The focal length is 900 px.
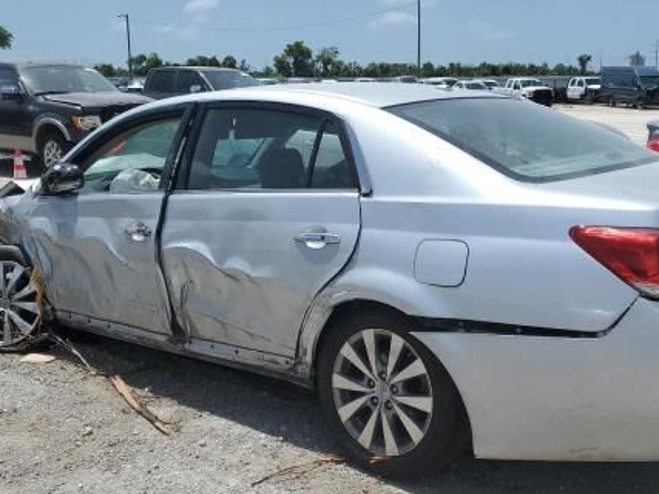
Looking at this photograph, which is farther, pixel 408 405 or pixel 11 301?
pixel 11 301

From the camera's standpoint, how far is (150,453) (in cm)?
408

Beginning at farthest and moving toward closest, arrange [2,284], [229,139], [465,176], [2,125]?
[2,125]
[2,284]
[229,139]
[465,176]

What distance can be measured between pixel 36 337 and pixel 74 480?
1.69m

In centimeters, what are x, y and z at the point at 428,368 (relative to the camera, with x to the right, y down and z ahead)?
(38, 46, 340)

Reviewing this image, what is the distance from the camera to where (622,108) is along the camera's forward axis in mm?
48495

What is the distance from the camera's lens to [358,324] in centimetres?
362

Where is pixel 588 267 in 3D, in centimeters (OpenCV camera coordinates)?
(88, 7, 301)

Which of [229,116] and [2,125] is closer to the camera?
[229,116]

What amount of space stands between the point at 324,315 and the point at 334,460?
2.19ft

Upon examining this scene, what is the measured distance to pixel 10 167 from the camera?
16.4 m

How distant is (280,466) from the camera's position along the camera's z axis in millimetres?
3888

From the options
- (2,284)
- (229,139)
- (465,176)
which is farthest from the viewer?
(2,284)

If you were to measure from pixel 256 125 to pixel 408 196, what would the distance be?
103cm

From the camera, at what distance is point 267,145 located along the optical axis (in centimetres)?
414

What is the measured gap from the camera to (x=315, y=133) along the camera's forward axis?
397 centimetres

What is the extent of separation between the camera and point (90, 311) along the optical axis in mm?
4887

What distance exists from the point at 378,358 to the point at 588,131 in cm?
161

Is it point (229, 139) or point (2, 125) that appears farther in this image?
point (2, 125)

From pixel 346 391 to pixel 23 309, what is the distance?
8.05 feet

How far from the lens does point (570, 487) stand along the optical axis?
11.8 ft

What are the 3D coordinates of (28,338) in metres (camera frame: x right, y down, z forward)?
(-1.75, 0.54, 5.33)

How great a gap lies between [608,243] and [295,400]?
2.13m
